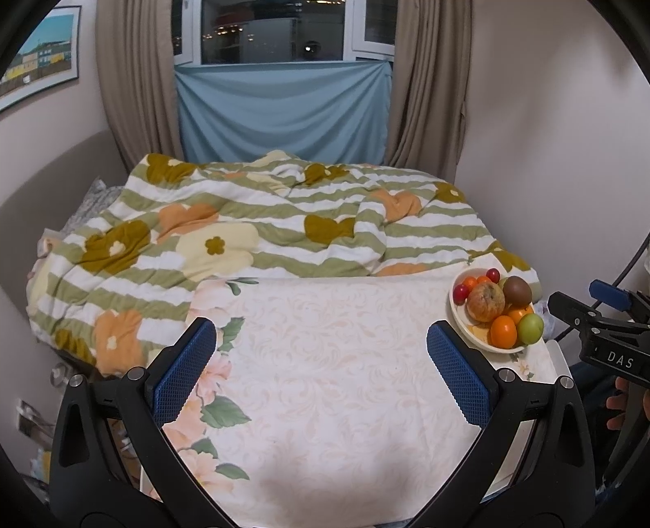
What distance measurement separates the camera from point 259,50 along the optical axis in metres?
1.020

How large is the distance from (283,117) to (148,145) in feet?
2.773

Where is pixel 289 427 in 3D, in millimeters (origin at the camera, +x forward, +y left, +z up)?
(272, 44, -212)

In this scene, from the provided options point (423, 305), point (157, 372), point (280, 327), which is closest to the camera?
point (157, 372)

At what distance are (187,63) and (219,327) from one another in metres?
1.560

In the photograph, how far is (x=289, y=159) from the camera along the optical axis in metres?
1.240

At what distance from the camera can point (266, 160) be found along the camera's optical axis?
122.4cm

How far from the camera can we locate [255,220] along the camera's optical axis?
854 mm

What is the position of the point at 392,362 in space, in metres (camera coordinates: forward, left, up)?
(0.345, -0.099, -0.148)

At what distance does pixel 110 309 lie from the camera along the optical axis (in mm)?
563

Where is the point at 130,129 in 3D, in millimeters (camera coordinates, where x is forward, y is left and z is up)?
(1001, 1173, 785)

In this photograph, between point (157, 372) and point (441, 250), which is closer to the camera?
point (157, 372)

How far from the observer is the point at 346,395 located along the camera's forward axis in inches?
12.14

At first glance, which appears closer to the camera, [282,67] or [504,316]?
[504,316]

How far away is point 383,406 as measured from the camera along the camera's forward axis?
0.296 m

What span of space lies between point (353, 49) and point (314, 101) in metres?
0.417

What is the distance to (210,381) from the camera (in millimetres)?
307

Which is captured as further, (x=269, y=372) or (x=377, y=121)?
(x=377, y=121)

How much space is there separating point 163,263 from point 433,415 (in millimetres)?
834

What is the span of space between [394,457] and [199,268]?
70.8cm

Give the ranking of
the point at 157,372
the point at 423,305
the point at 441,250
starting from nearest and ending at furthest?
the point at 157,372
the point at 423,305
the point at 441,250

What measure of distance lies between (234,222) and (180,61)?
1200mm

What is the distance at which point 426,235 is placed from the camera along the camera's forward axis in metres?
0.890
